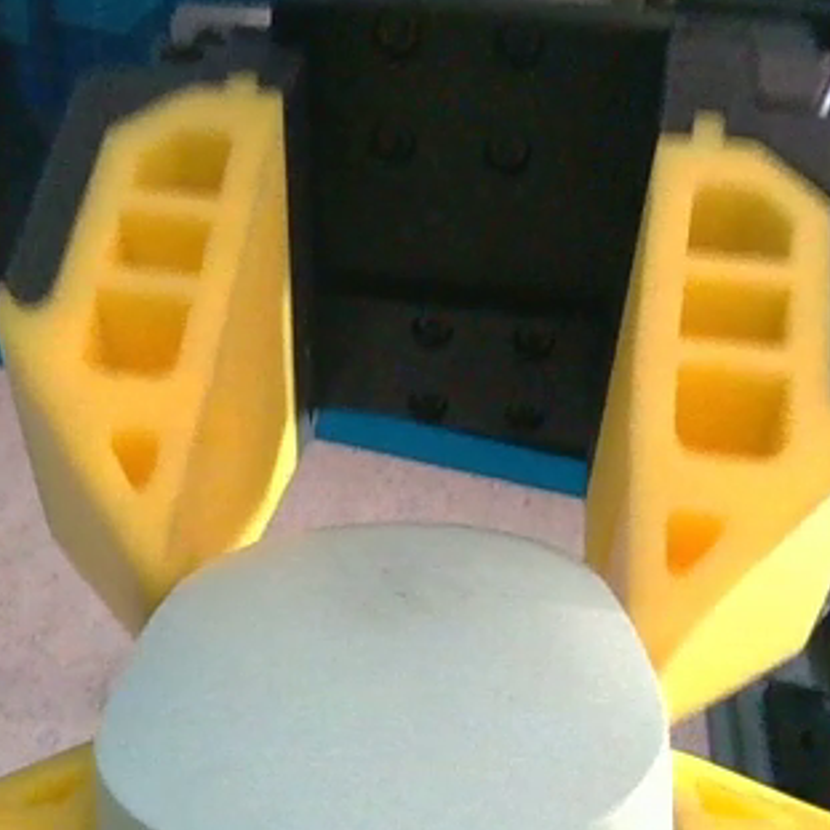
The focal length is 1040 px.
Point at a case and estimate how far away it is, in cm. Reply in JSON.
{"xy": [390, 727], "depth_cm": 6.3}
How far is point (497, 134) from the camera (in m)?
0.140
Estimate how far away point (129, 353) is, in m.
0.114
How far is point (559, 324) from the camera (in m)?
0.155
